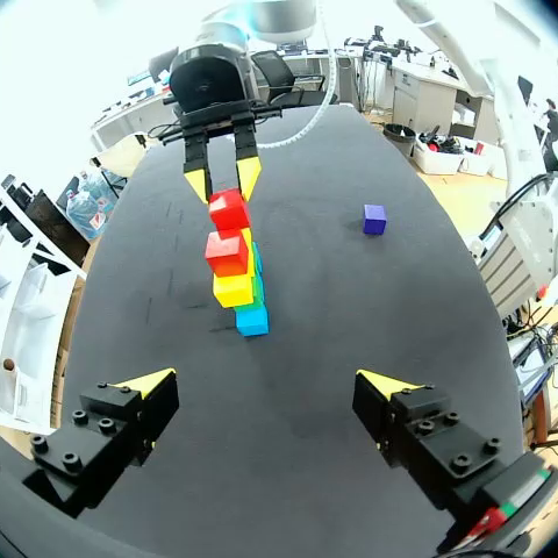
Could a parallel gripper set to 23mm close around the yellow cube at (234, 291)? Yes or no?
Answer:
No
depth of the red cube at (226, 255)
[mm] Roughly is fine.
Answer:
It's about 199mm away.
